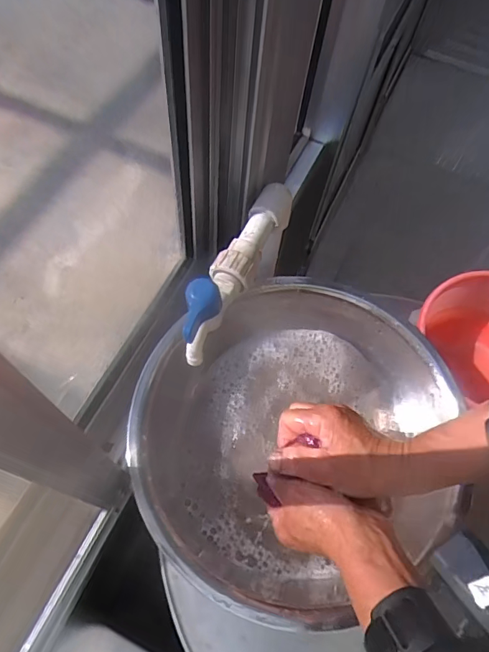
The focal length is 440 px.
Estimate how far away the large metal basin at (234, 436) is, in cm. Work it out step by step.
Edges: (294, 277), (294, 629)
True span ≈ 37.5 cm
Span in the image = 629 − 277 = 352 px
Distance from the camera = focal length × true span / span in the image = 440 × 37.5 / 352 = 46.9 cm
